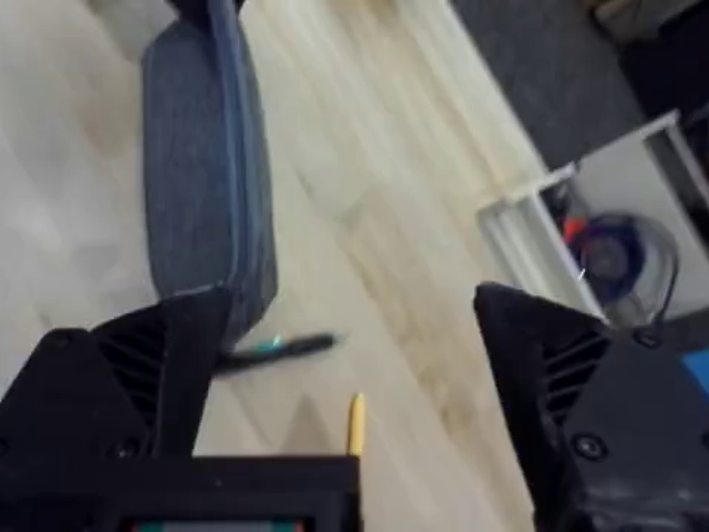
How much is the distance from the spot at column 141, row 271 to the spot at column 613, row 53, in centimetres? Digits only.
298.4
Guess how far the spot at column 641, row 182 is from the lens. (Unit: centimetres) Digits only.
52.0
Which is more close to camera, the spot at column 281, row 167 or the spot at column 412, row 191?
spot at column 281, row 167
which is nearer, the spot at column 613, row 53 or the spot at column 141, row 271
spot at column 141, row 271
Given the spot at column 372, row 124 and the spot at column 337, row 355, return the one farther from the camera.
spot at column 372, row 124
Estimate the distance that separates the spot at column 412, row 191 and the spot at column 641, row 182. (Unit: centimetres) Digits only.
22.3
